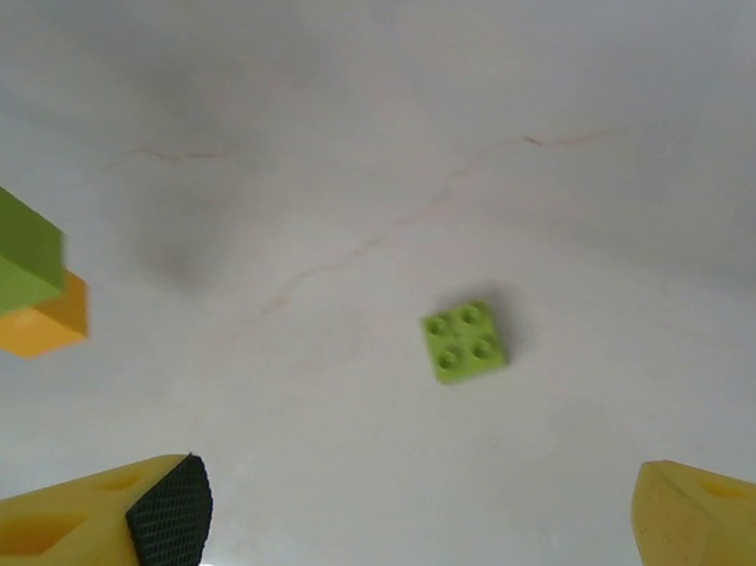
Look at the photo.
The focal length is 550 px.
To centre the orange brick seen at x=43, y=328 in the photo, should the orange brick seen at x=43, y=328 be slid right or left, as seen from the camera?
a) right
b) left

a

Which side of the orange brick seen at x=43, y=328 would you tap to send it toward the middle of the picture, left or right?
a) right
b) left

b

